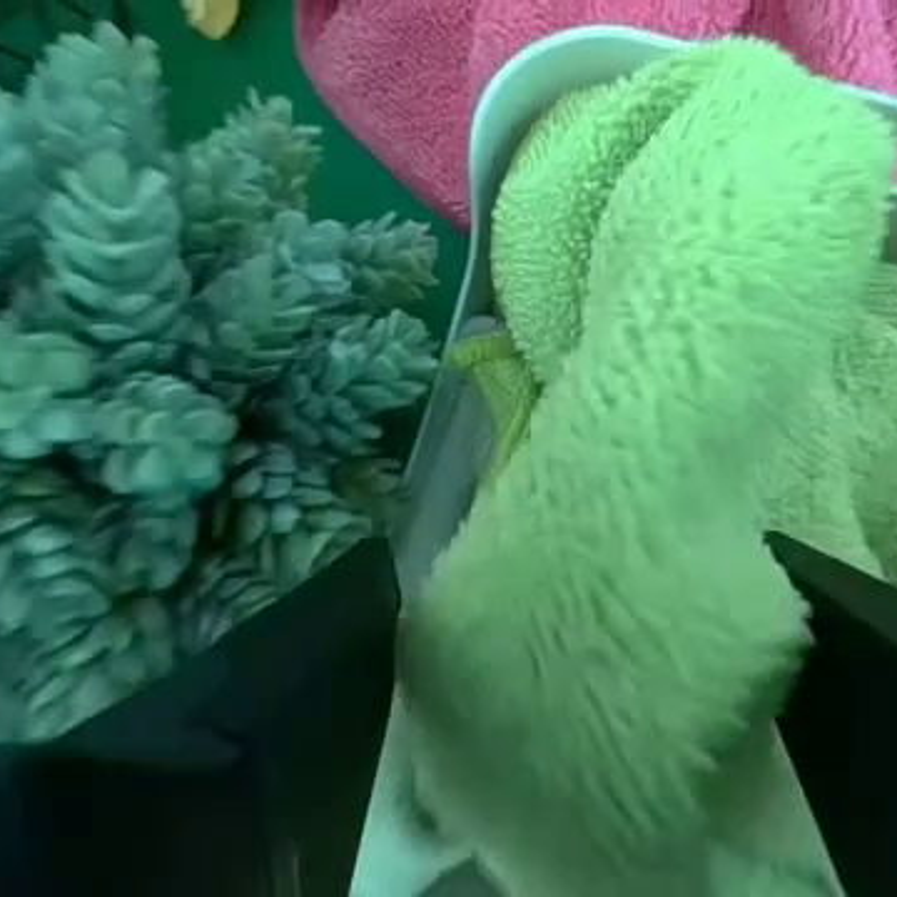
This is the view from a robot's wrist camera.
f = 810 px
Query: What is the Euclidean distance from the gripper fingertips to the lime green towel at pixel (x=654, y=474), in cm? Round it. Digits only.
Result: 3
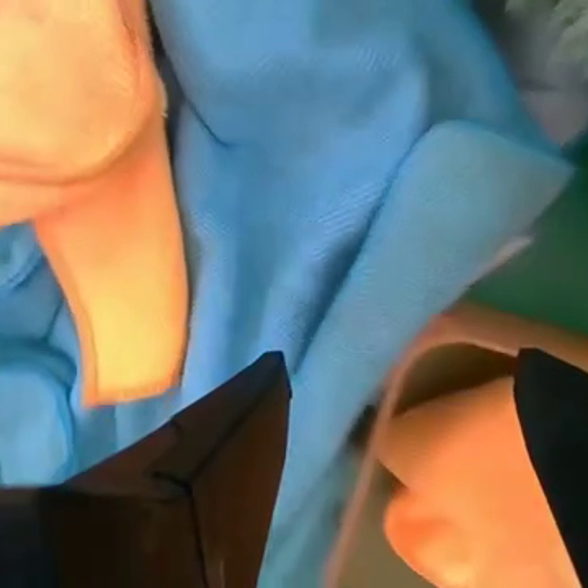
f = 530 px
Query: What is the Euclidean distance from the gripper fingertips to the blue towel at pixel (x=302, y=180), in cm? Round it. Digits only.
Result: 9
